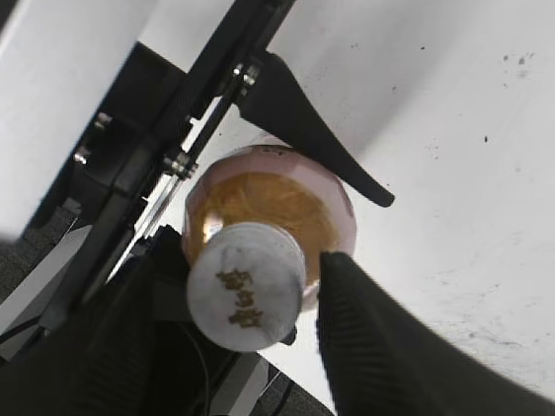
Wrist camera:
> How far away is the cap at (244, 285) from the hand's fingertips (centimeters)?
0.3 centimeters
